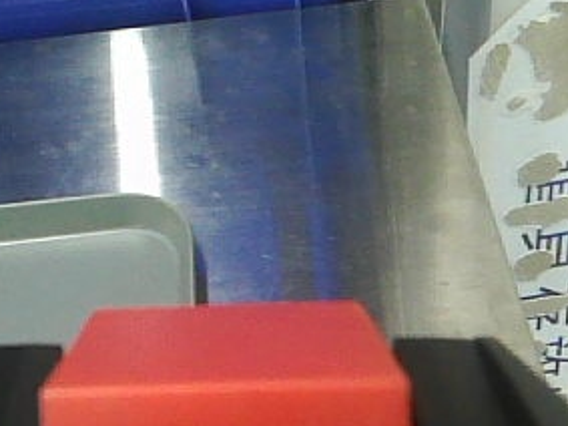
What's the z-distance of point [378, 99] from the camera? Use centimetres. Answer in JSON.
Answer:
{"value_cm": 48.9}
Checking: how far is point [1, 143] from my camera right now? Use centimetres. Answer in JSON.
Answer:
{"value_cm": 48.4}
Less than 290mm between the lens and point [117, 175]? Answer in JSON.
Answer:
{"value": false}
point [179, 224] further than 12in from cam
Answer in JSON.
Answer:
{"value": true}
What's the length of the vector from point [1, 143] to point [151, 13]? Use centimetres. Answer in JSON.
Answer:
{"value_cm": 12.3}
